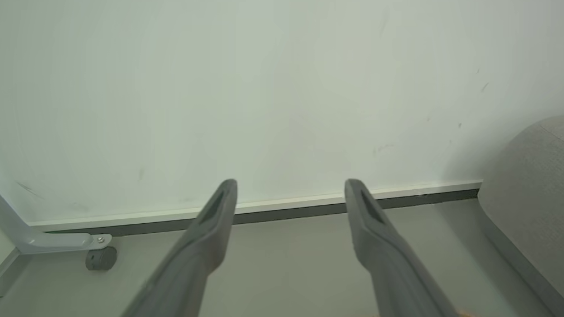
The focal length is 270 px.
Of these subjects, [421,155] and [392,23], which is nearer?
[392,23]

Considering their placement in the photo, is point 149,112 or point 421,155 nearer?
point 149,112

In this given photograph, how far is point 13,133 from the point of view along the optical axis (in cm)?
53.2

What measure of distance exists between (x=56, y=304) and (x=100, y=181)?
27.8 centimetres

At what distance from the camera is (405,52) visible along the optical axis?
1.761 feet

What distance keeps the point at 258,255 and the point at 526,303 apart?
0.580m

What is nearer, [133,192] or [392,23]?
[392,23]

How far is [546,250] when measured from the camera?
441 mm

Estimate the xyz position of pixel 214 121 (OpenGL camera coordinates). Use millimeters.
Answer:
(-139, 76, -570)

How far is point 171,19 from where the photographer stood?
1.547 ft

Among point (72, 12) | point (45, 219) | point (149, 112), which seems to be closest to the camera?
point (72, 12)

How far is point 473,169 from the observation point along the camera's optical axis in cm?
70.9

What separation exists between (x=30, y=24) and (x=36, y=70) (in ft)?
0.253

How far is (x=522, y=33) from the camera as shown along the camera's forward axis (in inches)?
21.11

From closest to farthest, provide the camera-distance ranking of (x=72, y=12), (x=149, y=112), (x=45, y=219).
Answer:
(x=72, y=12), (x=149, y=112), (x=45, y=219)

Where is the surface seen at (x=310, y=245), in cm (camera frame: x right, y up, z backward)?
(7.2, -21.8, -65.9)

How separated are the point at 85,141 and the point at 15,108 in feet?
0.427

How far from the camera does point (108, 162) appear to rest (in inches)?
23.33

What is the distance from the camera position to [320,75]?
544 millimetres

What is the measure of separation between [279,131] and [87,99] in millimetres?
376

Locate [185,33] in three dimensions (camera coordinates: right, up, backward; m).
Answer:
(-0.167, 0.217, -0.485)

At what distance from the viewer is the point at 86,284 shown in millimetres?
583

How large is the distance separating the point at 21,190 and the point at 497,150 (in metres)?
1.167
